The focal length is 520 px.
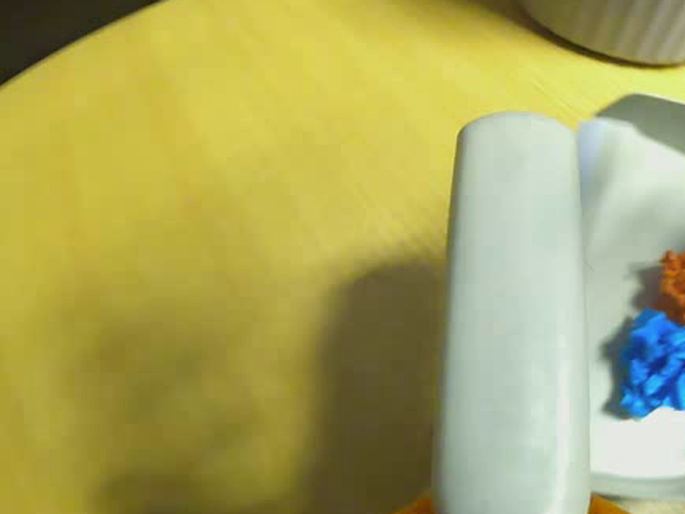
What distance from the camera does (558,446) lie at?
96mm

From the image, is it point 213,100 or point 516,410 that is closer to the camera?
point 516,410

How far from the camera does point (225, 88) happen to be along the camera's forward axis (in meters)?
0.316

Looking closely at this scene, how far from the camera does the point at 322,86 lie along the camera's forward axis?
0.991ft

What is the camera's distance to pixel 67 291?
0.266m

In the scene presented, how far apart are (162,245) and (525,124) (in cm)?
20.4

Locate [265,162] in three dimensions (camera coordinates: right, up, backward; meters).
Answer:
(-0.045, 0.059, -0.280)

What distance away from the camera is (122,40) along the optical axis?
37.2cm

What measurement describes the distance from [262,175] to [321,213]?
0.148 feet

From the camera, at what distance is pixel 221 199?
27.4 cm

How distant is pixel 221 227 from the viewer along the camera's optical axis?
0.266 meters

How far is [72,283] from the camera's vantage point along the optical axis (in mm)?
268

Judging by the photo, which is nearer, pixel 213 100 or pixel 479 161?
pixel 479 161

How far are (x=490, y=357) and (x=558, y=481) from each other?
36 millimetres

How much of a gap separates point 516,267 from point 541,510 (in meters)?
0.065

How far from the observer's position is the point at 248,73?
0.320m

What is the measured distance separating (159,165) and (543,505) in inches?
11.13

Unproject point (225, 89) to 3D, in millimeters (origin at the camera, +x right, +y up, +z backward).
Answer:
(-83, 122, -315)

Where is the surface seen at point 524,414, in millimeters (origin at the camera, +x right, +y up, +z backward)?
(38, -40, -101)

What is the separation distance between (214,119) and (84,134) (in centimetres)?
10.7
